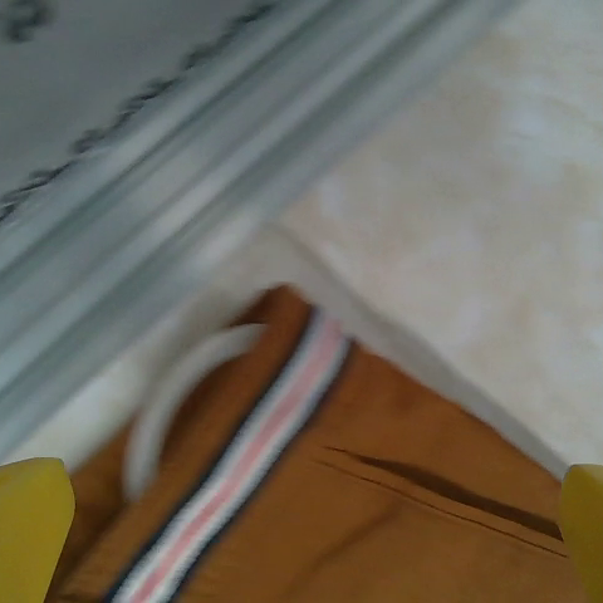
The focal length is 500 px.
In a straight line, how far is the brown cloth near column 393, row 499 from the fingertips?
A) 0.09 meters
B) 0.05 meters
C) 0.02 meters
D) 0.03 meters
Answer: A) 0.09 meters
